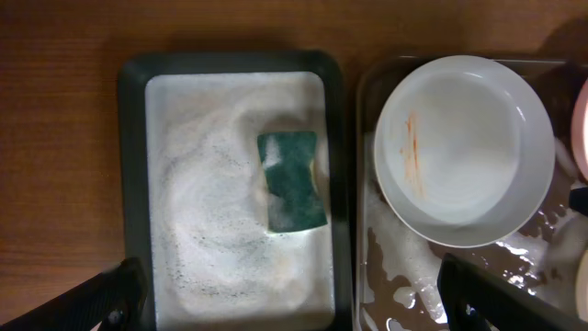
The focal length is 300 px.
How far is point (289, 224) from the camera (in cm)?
26.3
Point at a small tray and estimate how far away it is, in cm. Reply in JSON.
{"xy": [399, 257], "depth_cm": 30.4}
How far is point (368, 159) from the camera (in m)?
0.302
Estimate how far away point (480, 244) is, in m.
0.295
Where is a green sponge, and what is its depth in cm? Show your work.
Location: (287, 147)
Edges: (286, 133), (297, 230)
Span in pixels = √((297 − 286)² + (230 − 133)²) = 98 px
Real span ≈ 8.7 cm
Depth = focal length × real span / span in pixels = 300 × 8.7 / 98 = 26.6 cm
